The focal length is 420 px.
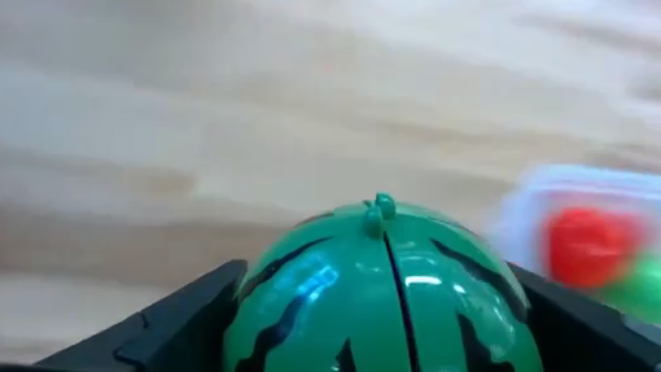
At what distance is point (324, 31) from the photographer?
0.294 m

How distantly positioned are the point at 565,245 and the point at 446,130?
0.366ft

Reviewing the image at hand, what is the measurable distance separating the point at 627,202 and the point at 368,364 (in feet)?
1.164

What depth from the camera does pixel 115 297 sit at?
23.3cm

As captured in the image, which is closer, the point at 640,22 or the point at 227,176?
the point at 227,176

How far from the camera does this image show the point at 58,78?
0.248 m

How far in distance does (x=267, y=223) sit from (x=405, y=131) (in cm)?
11.5

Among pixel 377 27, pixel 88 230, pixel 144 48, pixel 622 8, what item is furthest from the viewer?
pixel 622 8

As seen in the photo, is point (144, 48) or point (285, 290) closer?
point (285, 290)

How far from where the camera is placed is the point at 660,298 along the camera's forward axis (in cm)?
26.6

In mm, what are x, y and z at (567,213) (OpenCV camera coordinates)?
(161, 19, 281)

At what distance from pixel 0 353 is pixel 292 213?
0.171m

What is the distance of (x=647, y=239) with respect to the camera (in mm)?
328

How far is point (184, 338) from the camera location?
0.223ft

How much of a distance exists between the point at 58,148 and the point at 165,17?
10.2cm

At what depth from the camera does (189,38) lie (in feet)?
0.888

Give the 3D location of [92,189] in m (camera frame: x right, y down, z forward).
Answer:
(-0.136, 0.002, 0.241)

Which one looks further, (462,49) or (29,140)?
(462,49)

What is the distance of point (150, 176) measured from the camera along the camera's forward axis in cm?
25.0

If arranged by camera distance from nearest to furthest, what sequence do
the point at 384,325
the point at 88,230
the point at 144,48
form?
1. the point at 384,325
2. the point at 88,230
3. the point at 144,48

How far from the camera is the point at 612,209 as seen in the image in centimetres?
32.6

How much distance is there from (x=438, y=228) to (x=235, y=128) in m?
0.209

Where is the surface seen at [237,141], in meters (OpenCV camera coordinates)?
(-0.058, -0.027, 0.266)
